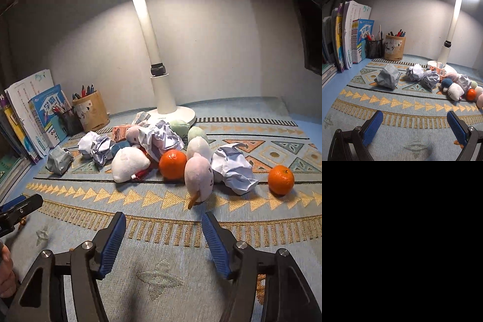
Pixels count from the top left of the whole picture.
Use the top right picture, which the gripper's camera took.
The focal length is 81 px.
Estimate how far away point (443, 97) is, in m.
0.23
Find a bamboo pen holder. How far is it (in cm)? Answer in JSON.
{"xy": [394, 48], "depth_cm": 32.4}
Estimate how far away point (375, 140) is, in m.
0.11
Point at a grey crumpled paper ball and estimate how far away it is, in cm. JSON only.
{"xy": [388, 76], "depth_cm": 19.8}
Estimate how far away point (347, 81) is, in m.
0.20
